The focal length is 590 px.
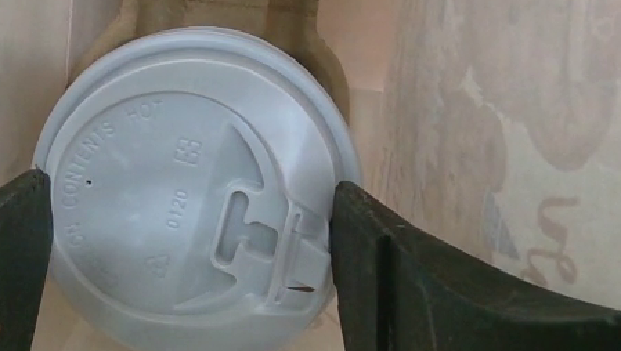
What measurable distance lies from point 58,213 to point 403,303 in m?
0.09

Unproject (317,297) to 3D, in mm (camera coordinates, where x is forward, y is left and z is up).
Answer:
(145, -1, -29)

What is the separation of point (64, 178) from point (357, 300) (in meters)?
0.07

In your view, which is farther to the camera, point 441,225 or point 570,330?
point 441,225

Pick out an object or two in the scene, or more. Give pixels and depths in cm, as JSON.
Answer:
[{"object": "lidded coffee cup", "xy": [187, 134], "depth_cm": 13.6}]

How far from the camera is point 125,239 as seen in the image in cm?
13.9

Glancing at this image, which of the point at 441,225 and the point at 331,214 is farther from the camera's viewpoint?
the point at 441,225

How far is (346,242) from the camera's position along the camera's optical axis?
130mm

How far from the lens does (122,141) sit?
0.440 ft

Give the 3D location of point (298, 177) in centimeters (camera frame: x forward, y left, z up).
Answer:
(13.9, 0.3, 0.0)

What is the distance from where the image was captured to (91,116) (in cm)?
13.1

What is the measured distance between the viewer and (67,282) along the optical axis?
140 mm

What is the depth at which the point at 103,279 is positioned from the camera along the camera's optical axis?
0.463 feet

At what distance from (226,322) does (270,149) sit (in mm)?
44

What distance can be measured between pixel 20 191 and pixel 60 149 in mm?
16

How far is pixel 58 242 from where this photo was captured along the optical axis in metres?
0.14

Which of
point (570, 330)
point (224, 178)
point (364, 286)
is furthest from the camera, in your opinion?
point (224, 178)

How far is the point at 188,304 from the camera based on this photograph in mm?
145
